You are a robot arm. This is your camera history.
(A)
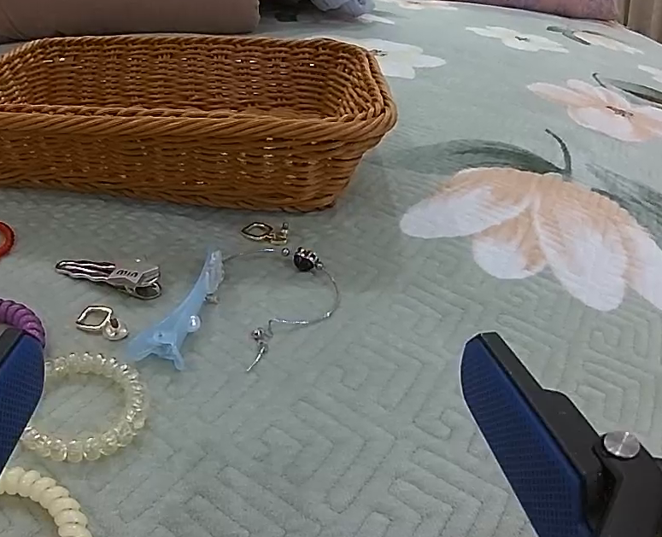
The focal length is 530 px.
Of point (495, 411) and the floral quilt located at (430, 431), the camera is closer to point (495, 411).
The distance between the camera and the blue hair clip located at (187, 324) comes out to 207 mm.
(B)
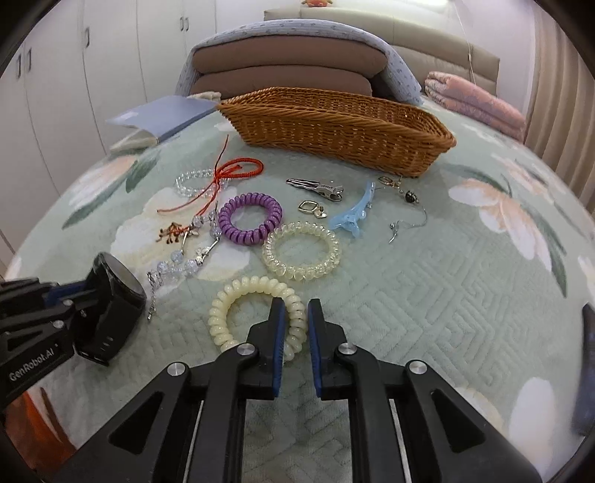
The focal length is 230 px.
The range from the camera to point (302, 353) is 110 mm.
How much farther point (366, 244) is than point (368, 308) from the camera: 35 mm.
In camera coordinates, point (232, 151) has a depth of 278 mm.
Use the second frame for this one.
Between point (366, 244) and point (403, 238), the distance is 34 mm.
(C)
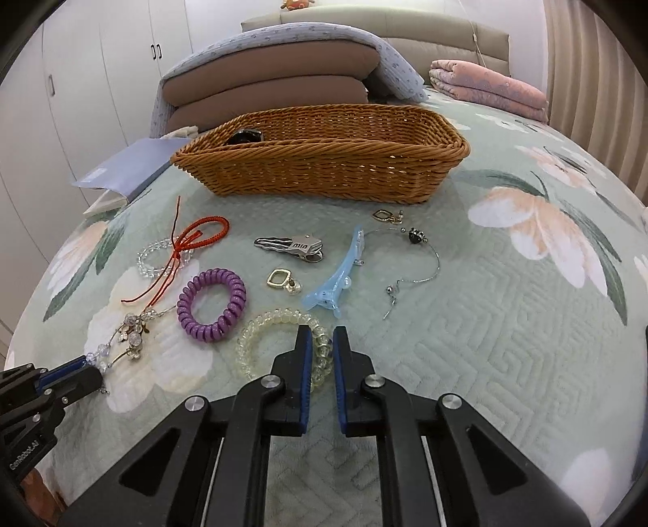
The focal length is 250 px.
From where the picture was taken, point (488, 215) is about 191 mm away.
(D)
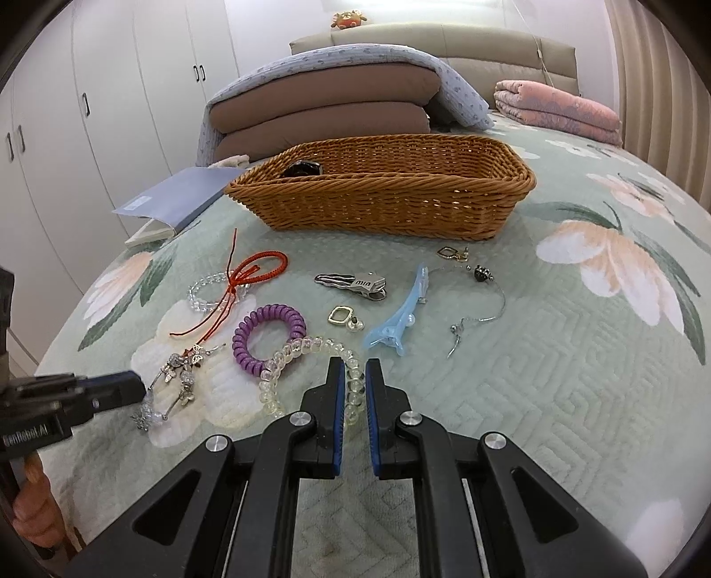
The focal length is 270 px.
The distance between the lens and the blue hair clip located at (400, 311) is 154 mm.
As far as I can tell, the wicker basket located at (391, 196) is 195 mm from the camera.
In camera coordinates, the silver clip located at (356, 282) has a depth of 185 mm.
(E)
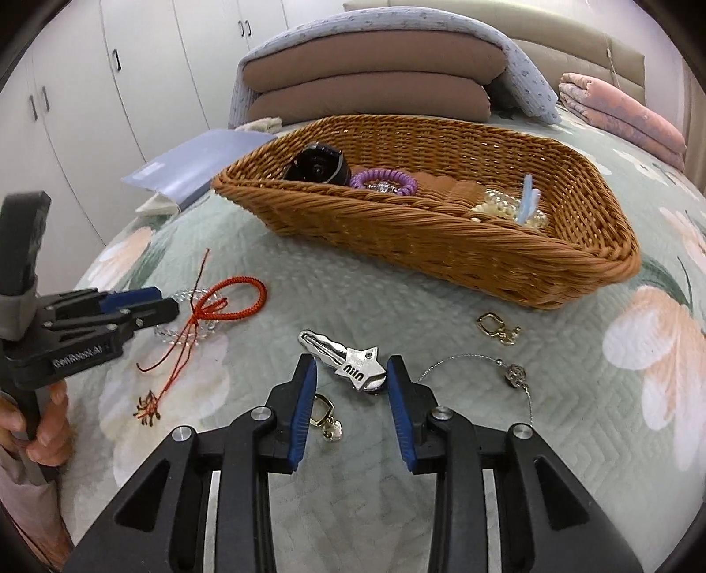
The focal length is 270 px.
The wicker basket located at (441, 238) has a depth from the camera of 114 mm.
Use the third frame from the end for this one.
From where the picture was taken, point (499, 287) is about 138 mm away.
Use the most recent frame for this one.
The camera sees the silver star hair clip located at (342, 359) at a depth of 131 mm.
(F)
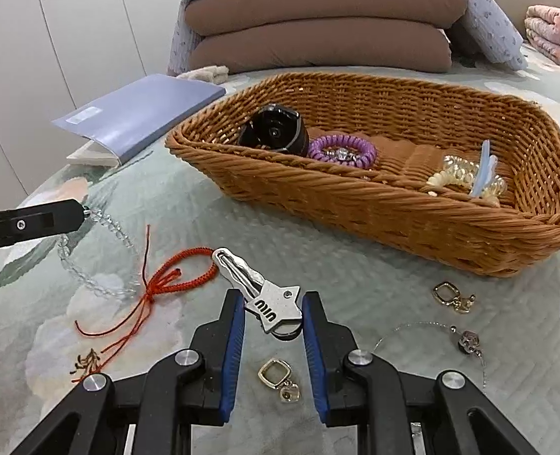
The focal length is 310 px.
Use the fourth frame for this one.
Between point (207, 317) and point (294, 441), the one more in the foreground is point (294, 441).
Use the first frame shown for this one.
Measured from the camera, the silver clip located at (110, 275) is 225 mm away.
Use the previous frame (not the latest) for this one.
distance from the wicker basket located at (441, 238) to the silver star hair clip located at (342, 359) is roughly 74 mm
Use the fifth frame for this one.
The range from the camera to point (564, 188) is 168 mm.
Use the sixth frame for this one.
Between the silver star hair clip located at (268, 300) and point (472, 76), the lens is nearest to the silver star hair clip located at (268, 300).
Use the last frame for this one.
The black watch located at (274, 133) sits 259 mm from the camera.
